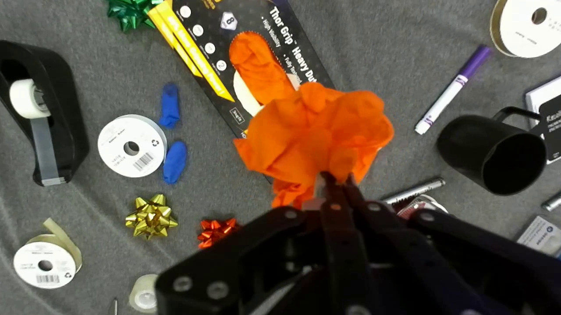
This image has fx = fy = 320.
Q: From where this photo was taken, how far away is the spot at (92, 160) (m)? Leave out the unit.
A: 0.440
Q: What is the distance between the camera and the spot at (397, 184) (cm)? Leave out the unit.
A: 49.2
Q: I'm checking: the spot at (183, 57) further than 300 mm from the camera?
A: yes
